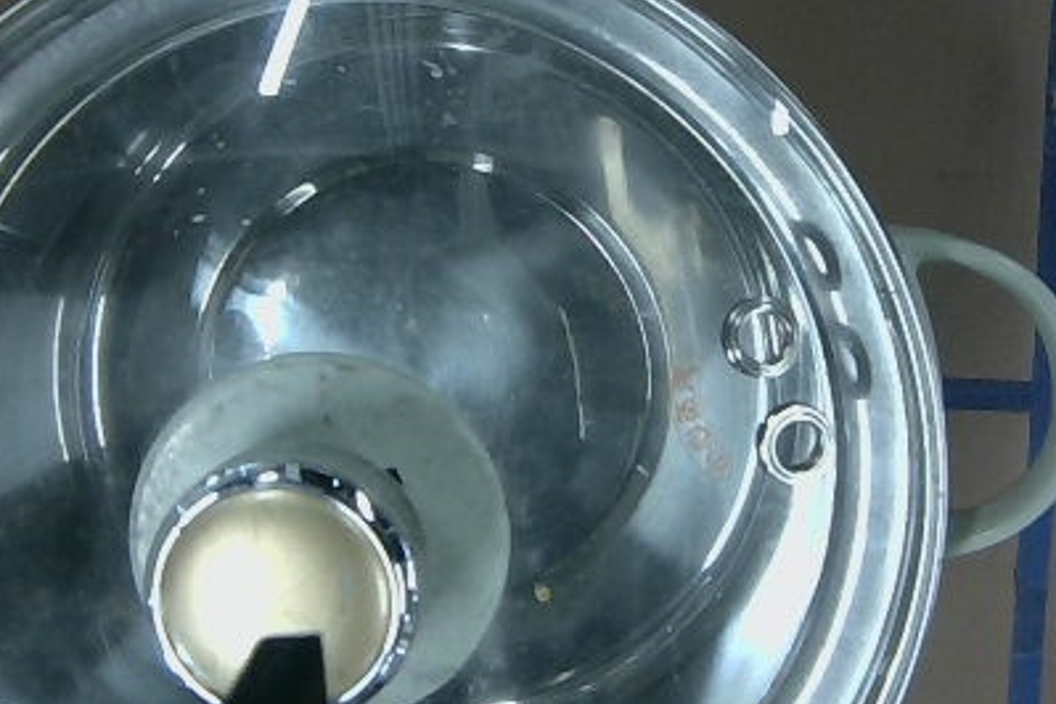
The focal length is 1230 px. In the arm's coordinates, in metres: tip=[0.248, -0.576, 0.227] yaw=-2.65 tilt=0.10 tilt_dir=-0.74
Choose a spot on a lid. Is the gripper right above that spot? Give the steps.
Lid: at (350, 273)
Spot straight below the gripper: (669, 412)
Gap right in the picture ~ -0.083 m
Gap up in the picture ~ 0.039 m
Picture right, in the arm's axes = (cos(yaw), sin(yaw)) = (cos(-2.65), sin(-2.65)) = (-0.882, -0.472)
Picture up, in the arm's axes = (-sin(yaw), cos(yaw)) = (0.472, -0.882)
Move = gap right * picture right + gap up * picture up = -0.083 * (-0.882, -0.472) + 0.039 * (0.472, -0.882) = (0.092, 0.005) m
Goal = tip + move = (0.248, -0.576) + (0.092, 0.005) = (0.340, -0.571) m
Length of the move = sqrt(0.092**2 + 0.005**2) = 0.092 m
Lined up (within 0.02 m)? 0.092 >= 0.02, so no
